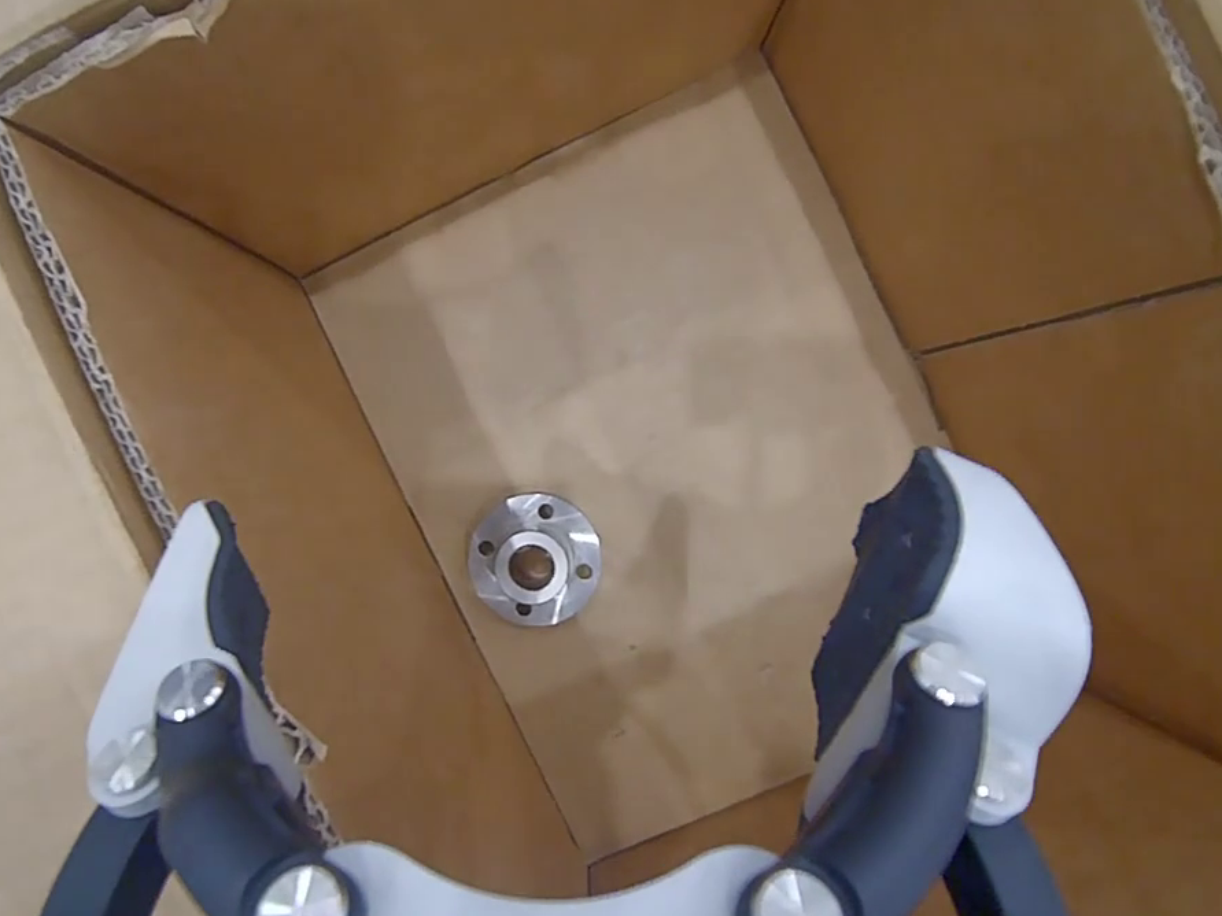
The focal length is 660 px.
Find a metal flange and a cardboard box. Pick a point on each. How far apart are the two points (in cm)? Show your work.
Metal flange: at (535, 579), depth ≈ 27.6 cm
Cardboard box: at (1025, 155), depth ≈ 16.1 cm
Difference in the image plane ≈ 18.6 cm
Depth difference = 27.6 − 16.1 = 11.5 cm
Distance = √(difference in the image plane² + depth difference²) = √(18.6² + 11.5²) = 21.9 cm
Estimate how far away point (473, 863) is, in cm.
19.1
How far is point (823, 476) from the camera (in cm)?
27.3
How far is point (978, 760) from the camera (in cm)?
6.6
